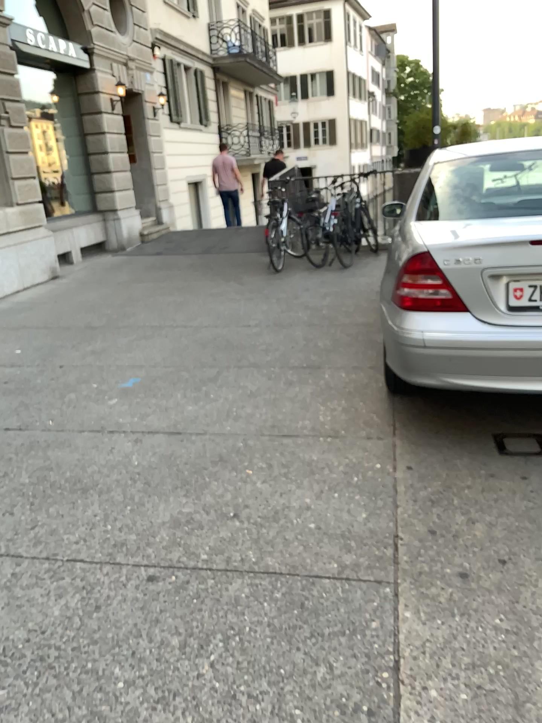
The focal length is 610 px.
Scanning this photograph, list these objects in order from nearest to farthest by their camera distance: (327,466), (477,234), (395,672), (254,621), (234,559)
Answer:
(395,672) < (254,621) < (234,559) < (477,234) < (327,466)

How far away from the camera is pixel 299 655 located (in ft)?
5.90

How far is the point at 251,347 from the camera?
475cm

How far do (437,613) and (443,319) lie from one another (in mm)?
1312

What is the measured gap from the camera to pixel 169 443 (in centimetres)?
323

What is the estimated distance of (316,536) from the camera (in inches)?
93.0

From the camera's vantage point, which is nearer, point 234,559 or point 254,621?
point 254,621

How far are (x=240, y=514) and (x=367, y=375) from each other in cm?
177

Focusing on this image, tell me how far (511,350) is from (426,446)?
2.26 feet

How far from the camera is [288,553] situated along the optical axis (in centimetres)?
227

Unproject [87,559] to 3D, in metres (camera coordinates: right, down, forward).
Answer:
(-0.70, 0.76, 2.30)

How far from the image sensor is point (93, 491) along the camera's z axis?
2.79 metres

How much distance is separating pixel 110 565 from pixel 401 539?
1096 millimetres

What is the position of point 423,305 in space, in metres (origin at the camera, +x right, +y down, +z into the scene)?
(0.69, -0.25, 2.79)

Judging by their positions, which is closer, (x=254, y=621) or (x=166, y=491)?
(x=254, y=621)

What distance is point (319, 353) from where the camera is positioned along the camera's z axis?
4527 millimetres

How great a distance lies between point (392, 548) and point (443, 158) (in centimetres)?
240

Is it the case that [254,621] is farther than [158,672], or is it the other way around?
[254,621]

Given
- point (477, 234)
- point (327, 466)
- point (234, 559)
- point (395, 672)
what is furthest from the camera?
point (327, 466)

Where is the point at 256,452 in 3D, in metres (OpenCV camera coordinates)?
(-0.08, 0.47, 3.09)

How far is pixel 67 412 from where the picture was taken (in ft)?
12.2

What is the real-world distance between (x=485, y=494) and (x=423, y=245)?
3.69 ft

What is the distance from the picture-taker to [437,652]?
5.85 feet
